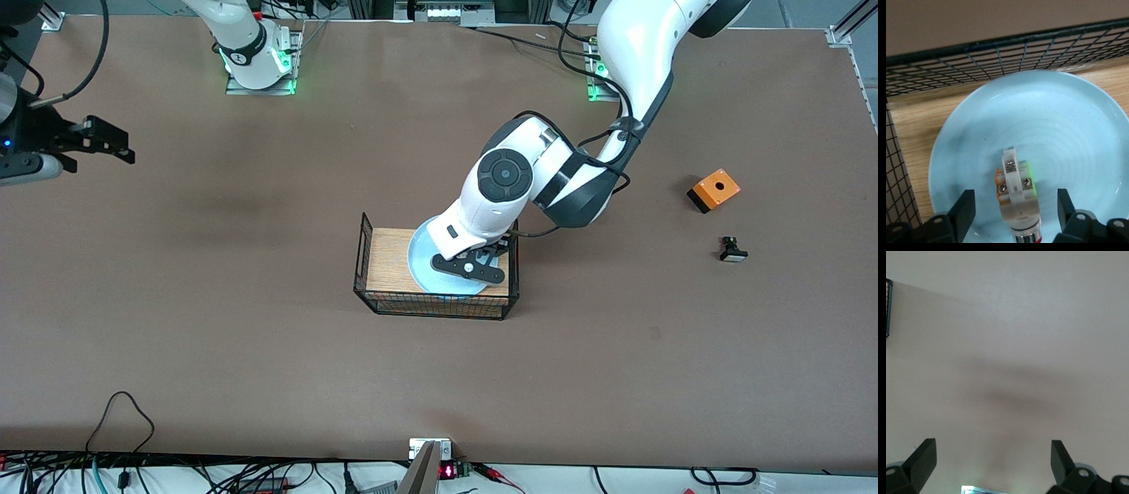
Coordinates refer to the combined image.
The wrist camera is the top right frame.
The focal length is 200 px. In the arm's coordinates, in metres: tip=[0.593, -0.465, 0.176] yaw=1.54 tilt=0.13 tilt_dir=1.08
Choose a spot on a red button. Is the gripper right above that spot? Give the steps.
Red button: pixel (1016, 190)
Spot straight below the gripper: (1016, 197)
Error right in the picture ≈ 0.000 m
Error up in the picture ≈ 0.012 m
Picture right, in the arm's axes = (cos(yaw), sin(yaw)) = (cos(1.54), sin(1.54)) = (0.031, 1.000)
Picture up, in the arm's axes = (-sin(yaw), cos(yaw)) = (-1.000, 0.031)
Move = error right × picture right + error up × picture up = 0.000 × (0.031, 1.000) + 0.012 × (-1.000, 0.031) = (-0.012, 0.000) m
New position = tip + move = (0.593, -0.465) + (-0.012, 0.000) = (0.581, -0.465) m
Length of the move = √((-0.012)² + 0.000²) = 0.012 m
Lined up (within 0.02 m)? 0.012 < 0.02, so yes
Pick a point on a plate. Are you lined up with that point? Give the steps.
Plate: pixel (1068, 126)
Spot straight below the gripper: (1016, 197)
Error right in the picture ≈ 0.050 m
Error up in the picture ≈ 0.057 m
Picture right, in the arm's axes = (cos(yaw), sin(yaw)) = (cos(1.54), sin(1.54)) = (0.031, 1.000)
Picture up, in the arm's axes = (-sin(yaw), cos(yaw)) = (-1.000, 0.031)
Move = error right × picture right + error up × picture up = 0.050 × (0.031, 1.000) + 0.057 × (-1.000, 0.031) = (-0.055, 0.052) m
New position = tip + move = (0.593, -0.465) + (-0.055, 0.052) = (0.538, -0.413) m
Length of the move = √((-0.055)² + 0.052²) = 0.076 m
Lined up (within 0.02 m)? 0.076 ≥ 0.02, so no
